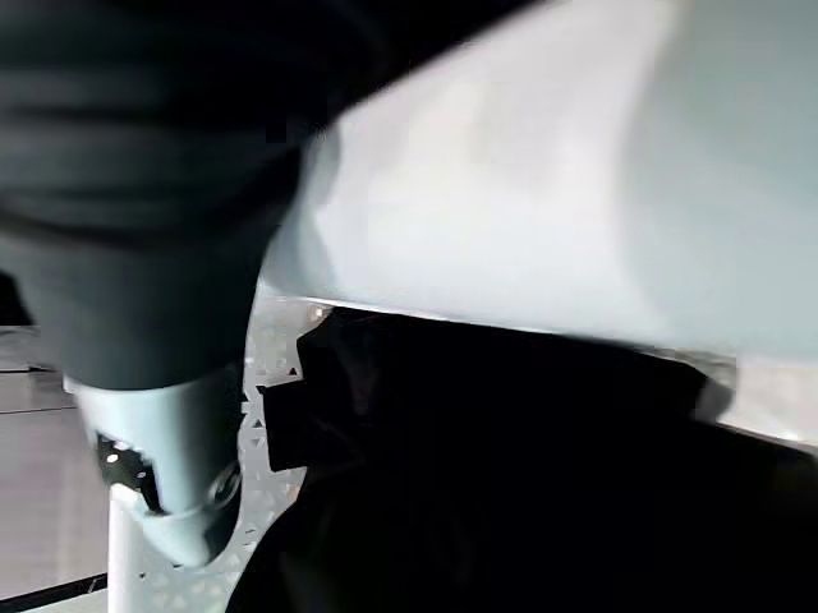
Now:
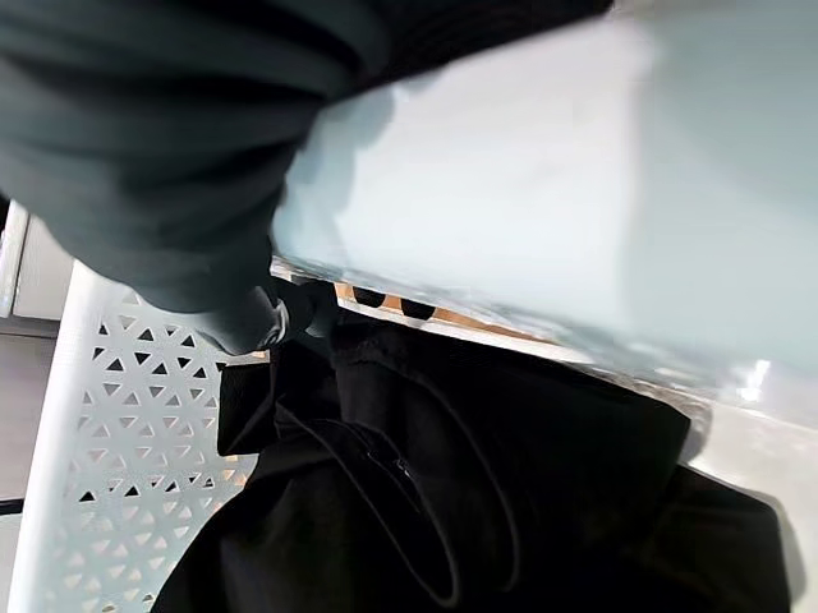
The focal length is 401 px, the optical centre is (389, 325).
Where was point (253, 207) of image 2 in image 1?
on the gripper
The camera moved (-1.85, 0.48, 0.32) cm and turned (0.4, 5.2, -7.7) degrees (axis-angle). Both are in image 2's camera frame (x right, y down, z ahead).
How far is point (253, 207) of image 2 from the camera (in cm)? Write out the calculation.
Match in image 1: it moves with the camera, so can't triangulate
Estimated depth ≈ 6.3 cm
